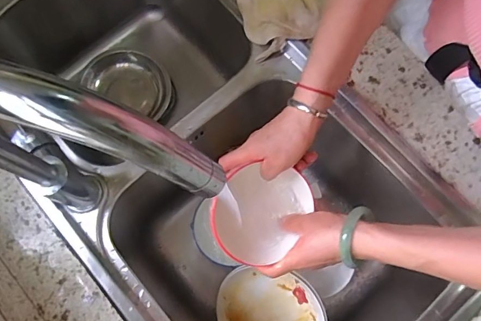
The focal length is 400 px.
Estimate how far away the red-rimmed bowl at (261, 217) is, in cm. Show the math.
Endpoints: (258, 163), (258, 268)
Real size ≈ 12.9 cm
Size in pixels = 268 − 163 = 105 px
Depth = focal length × real size ÷ size in pixels = 400 × 12.9 ÷ 105 = 49.1 cm
